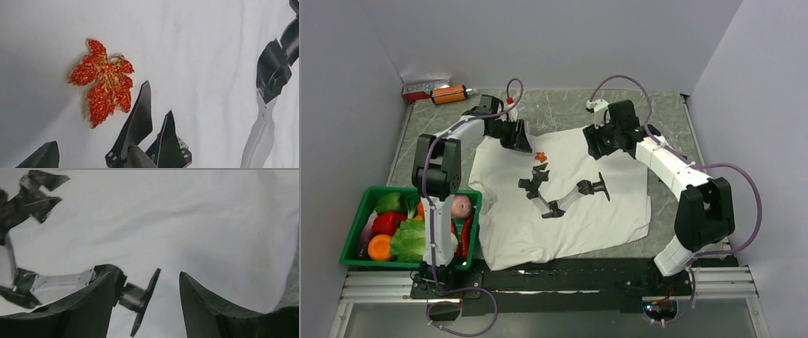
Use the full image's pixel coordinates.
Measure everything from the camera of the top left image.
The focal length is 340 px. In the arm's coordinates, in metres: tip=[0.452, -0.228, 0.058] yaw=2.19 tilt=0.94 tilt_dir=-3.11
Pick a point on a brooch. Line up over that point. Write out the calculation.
Brooch: pixel (103, 90)
Spot straight below the gripper: (49, 135)
Error right in the picture ~ 0.032 m
Error up in the picture ~ 0.023 m
Picture right, in the arm's axes = (cos(yaw), sin(yaw)) = (cos(2.19), sin(2.19)) = (-0.580, 0.814)
Picture up, in the arm's axes = (-sin(yaw), cos(yaw)) = (-0.814, -0.580)
Move = error right * picture right + error up * picture up = 0.032 * (-0.580, 0.814) + 0.023 * (-0.814, -0.580) = (-0.037, 0.013) m
Goal = tip + move = (0.452, -0.228) + (-0.037, 0.013) = (0.415, -0.215) m
Distance to move = sqrt((-0.037)**2 + 0.013**2) = 0.039 m
Lined up already (within 0.02 m)? 0.039 >= 0.02, so no
